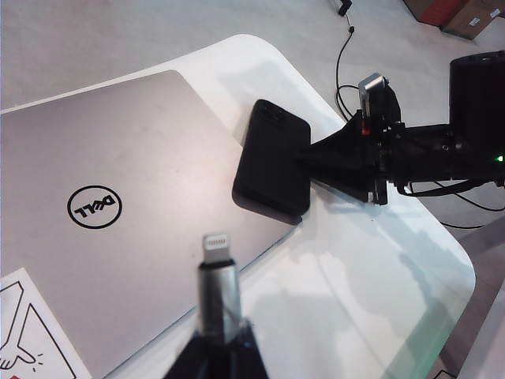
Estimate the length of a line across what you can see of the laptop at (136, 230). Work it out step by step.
Physical span ~ 22.3 cm
Opposite edges: (38, 105), (194, 304)
Span in pixels = sqrt((194 - 38)**2 + (304 - 105)**2) = 253 px
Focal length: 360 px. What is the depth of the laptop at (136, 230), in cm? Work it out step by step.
Distance = focal length * physical span / span in pixels = 360 * 22.3 / 253 = 31.7 cm
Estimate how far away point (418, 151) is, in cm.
33.8
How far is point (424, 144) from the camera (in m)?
0.337
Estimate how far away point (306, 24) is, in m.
2.022
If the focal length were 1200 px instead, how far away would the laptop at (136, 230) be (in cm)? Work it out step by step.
Distance = focal length * physical span / span in pixels = 1200 * 22.3 / 253 = 105.8 cm
